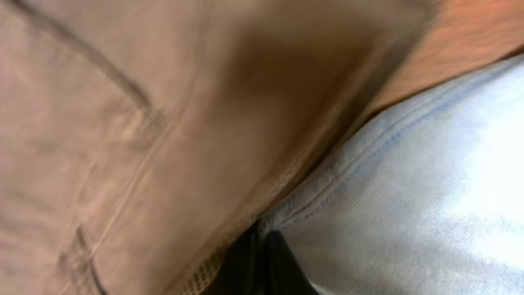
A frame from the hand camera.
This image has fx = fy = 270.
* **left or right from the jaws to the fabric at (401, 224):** right
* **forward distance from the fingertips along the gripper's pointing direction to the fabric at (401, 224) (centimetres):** 2
